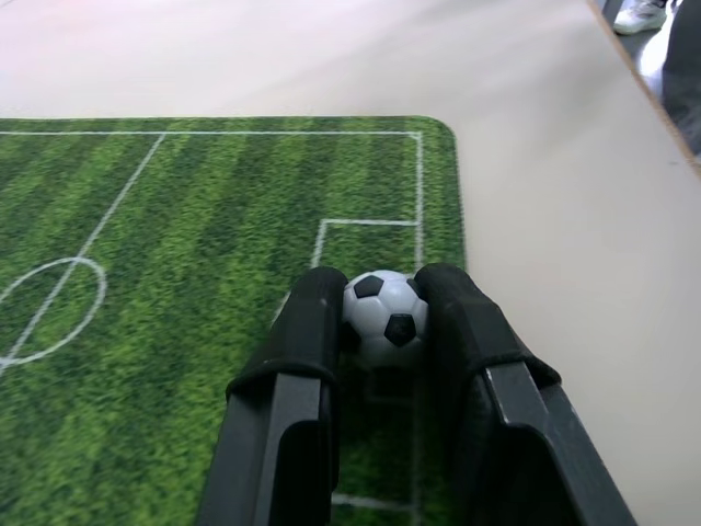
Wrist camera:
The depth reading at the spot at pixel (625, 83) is 18 centimeters.
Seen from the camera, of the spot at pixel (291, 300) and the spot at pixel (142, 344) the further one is the spot at pixel (142, 344).
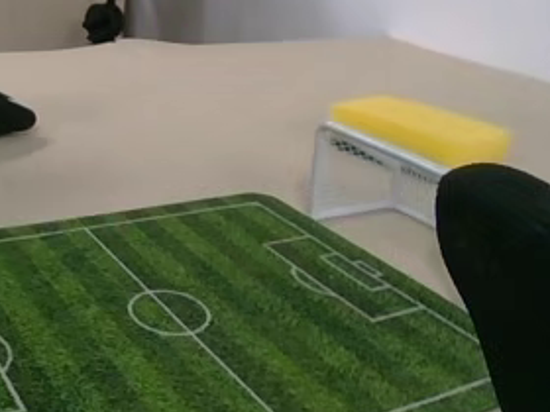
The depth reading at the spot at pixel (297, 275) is 36 centimeters.
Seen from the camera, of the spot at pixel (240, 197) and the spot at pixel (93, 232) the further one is the spot at pixel (240, 197).
